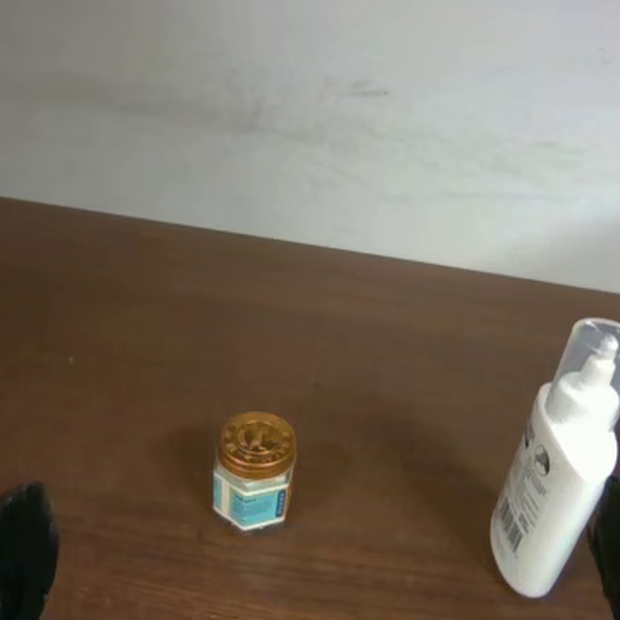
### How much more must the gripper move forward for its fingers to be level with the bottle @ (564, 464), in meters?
Approx. 0.109 m.

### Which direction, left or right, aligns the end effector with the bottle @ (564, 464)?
Right for the bottle @ (564, 464).

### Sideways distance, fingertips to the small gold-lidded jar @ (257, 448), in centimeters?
Roughly 3.5 cm to the left for the small gold-lidded jar @ (257, 448).

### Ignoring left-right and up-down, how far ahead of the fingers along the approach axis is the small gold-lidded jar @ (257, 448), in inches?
Around 5.8 in to go.

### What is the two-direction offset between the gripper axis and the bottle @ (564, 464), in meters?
Aligning the claw with the bottle @ (564, 464) in the tool frame takes 0.098 m to the right and 0.087 m down.

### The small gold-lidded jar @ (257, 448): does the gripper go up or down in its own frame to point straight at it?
In the gripper's frame, the vertical direction toward the small gold-lidded jar @ (257, 448) is down.

